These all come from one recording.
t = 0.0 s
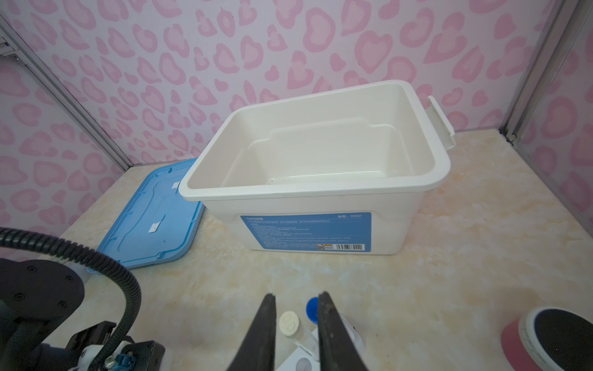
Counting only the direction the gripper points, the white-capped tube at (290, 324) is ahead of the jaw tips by 2.9 cm.
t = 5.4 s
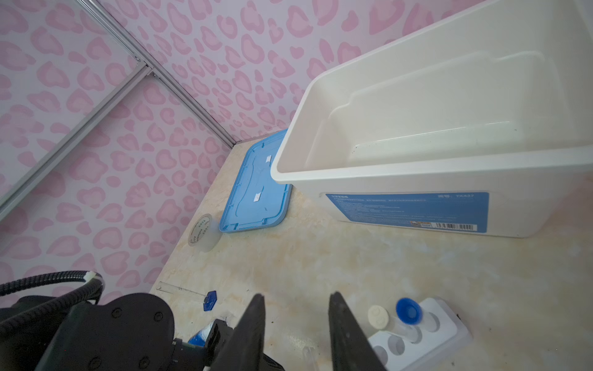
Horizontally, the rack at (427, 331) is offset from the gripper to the right.
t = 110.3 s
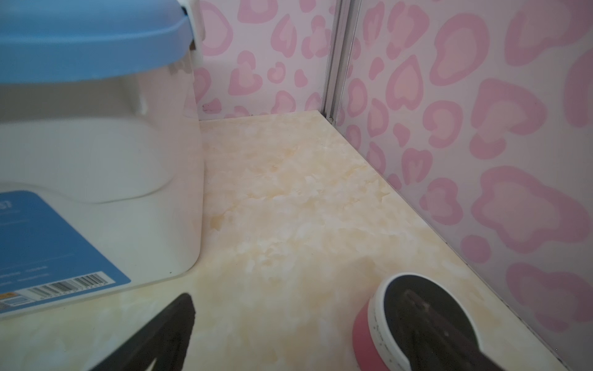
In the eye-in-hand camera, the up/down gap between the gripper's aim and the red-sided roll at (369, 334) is 5.4 cm down.
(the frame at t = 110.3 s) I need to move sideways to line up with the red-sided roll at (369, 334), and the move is 5.0 cm to the right.
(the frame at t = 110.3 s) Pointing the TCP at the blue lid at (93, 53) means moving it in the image up.
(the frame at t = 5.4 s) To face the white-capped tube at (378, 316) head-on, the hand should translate 6.3 cm to the right and 6.1 cm down.
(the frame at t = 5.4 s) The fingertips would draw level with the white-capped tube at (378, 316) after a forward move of 3.3 cm.
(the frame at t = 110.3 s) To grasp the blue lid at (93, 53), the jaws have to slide left.
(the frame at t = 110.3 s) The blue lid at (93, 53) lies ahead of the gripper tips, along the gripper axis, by 1.2 cm.
